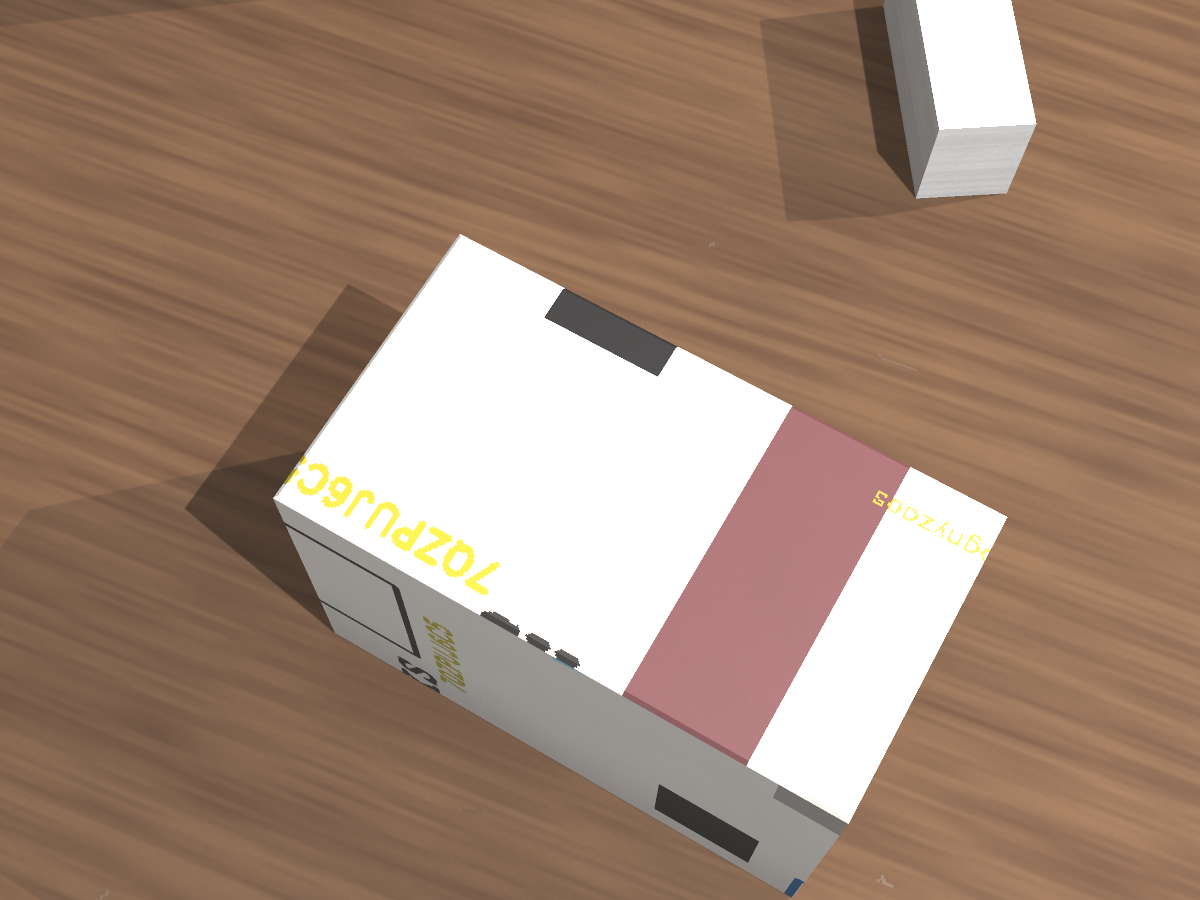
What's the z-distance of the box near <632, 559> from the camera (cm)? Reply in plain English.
About 29.7 cm from the camera.
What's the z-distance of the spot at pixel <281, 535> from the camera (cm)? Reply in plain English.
About 38.6 cm from the camera.
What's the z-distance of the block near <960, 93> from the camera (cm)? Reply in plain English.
About 39.9 cm from the camera.
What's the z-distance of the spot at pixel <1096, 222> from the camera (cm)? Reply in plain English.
About 42.1 cm from the camera.
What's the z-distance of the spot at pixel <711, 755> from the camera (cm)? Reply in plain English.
About 29.0 cm from the camera.
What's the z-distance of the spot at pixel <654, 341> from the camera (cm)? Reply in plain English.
About 31.4 cm from the camera.
